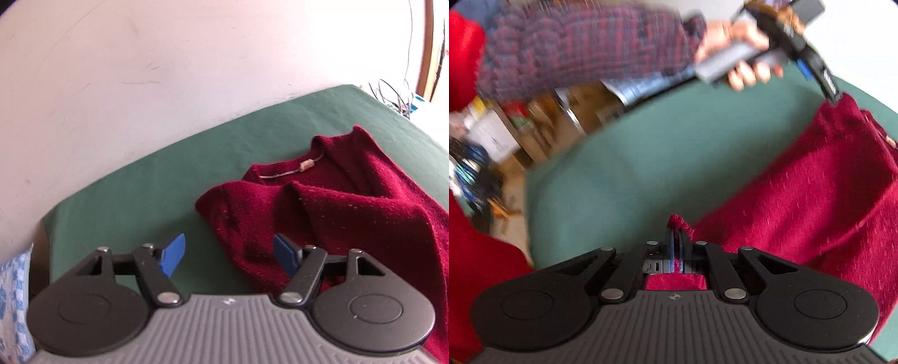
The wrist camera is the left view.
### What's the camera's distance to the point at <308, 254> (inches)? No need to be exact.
4 in

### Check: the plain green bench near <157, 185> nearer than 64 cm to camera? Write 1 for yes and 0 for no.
1

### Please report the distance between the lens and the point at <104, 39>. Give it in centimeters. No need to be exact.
21 cm

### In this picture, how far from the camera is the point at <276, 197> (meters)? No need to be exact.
0.23 m

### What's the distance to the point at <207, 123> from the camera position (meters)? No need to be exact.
0.39 m

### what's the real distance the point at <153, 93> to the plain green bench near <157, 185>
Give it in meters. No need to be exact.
0.15 m

